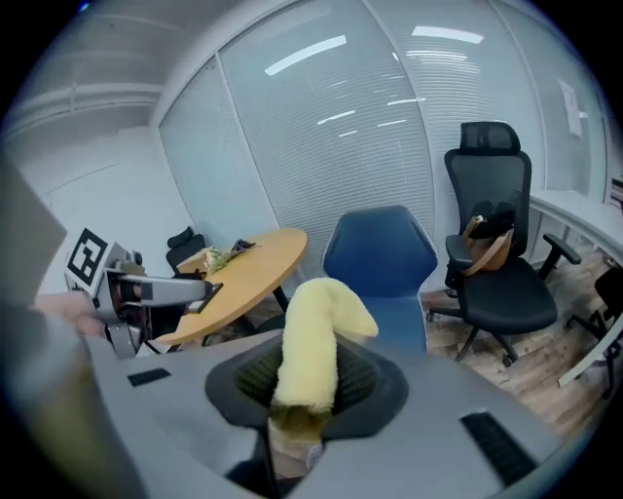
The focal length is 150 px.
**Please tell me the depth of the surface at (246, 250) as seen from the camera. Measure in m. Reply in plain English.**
Estimated at 0.813 metres.

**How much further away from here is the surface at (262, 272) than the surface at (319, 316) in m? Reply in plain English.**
That's about 0.410 metres.

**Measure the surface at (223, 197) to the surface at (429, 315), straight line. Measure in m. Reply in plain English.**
My estimate is 1.817 metres.

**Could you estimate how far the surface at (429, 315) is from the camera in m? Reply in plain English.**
Around 0.788 metres.

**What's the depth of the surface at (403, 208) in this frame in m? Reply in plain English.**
About 0.484 metres from the camera.

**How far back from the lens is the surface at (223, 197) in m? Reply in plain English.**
Around 1.100 metres.

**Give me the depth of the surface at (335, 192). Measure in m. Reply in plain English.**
About 0.859 metres.

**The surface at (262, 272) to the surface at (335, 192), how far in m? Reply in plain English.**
0.653 metres

